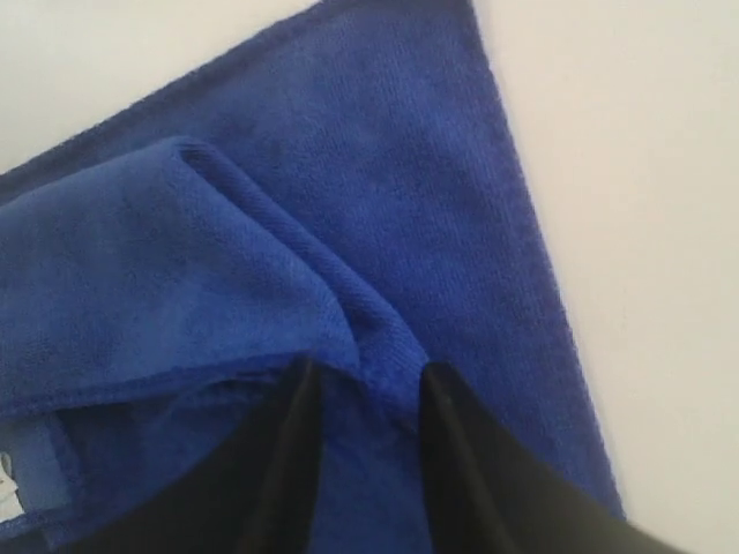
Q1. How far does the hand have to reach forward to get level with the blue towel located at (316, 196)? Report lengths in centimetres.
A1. 4.5

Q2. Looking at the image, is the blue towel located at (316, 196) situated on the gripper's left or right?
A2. left

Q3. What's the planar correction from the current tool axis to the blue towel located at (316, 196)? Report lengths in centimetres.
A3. 1.3 left, 3.3 up

